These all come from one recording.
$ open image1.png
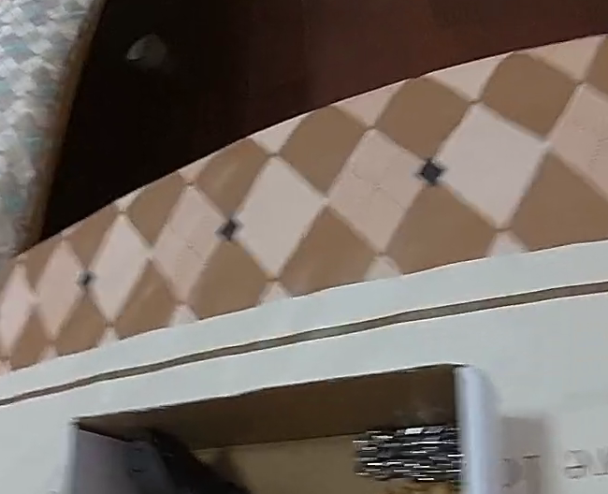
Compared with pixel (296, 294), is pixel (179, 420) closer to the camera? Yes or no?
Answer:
yes
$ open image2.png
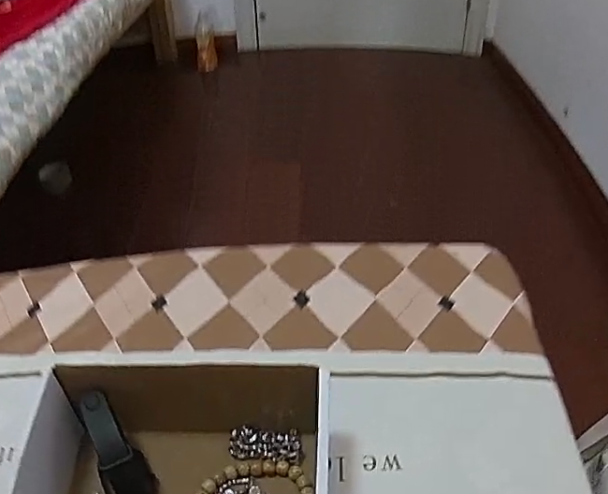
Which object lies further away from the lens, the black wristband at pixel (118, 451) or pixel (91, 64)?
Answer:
Pixel (91, 64) is further away.
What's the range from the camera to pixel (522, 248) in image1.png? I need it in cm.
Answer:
Roughly 25 cm from the viewpoint.
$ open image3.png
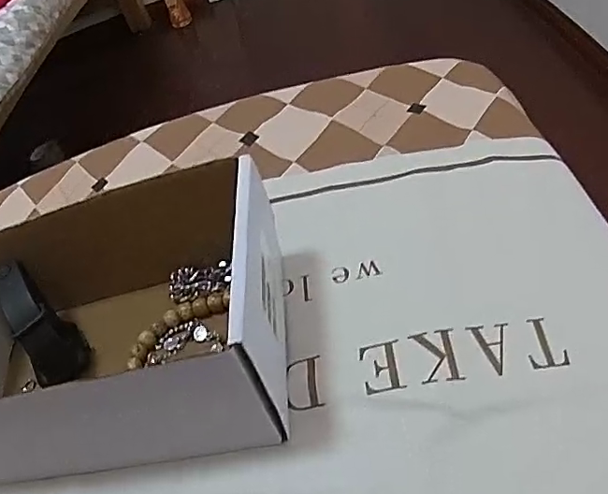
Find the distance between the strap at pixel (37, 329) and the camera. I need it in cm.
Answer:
Looks like 27 cm.
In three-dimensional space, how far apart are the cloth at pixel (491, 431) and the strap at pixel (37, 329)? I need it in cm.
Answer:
~22 cm
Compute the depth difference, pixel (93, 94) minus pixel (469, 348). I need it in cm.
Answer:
Pixel (93, 94) is farther by 148 cm.
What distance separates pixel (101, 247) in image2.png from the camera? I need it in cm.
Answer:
Pixel (101, 247) in image2.png sits about 127 cm away.
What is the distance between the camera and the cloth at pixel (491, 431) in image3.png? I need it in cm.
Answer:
Looks like 22 cm.
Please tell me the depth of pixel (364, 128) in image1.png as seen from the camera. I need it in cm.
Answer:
It's roughly 33 cm from the lens.
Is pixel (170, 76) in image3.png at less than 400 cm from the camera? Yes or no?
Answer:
yes
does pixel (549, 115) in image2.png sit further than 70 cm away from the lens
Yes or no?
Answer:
yes
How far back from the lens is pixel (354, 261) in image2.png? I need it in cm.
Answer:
Roughly 52 cm from the viewpoint.
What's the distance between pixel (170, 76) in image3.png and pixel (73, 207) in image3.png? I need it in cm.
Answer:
149 cm or so.
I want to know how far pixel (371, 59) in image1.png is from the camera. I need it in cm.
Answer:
The depth is 102 cm.
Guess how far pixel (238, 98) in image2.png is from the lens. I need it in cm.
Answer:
It's 185 cm away.
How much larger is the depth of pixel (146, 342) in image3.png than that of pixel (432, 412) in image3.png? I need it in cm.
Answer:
Pixel (146, 342) in image3.png is farther by 6 cm.
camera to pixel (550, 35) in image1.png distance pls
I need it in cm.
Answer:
I'd say 88 cm.
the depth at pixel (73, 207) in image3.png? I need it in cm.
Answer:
About 29 cm from the camera.
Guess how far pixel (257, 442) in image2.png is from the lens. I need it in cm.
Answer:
It's roughly 37 cm from the lens.
